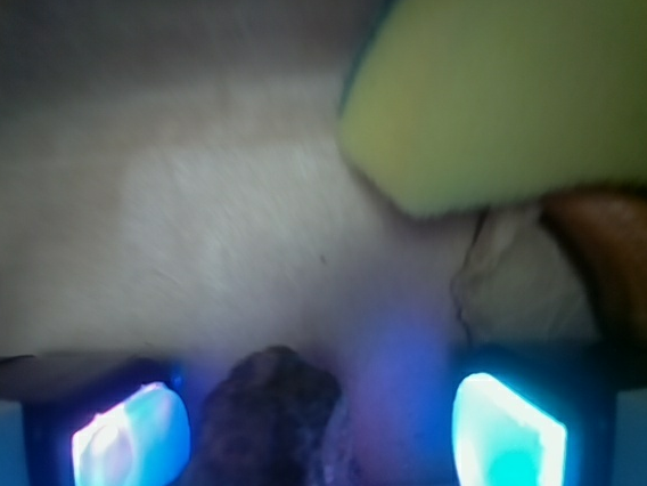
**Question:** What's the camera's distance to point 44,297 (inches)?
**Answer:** Maybe 2.5 in.

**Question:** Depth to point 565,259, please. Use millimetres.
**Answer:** 67 mm or so.

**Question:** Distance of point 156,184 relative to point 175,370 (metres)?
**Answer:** Estimated: 0.033 m.

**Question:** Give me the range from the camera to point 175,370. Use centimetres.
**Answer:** 6.4 cm.

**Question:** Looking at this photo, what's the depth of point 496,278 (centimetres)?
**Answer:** Approximately 6.7 cm.

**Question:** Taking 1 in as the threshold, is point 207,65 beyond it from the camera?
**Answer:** Yep

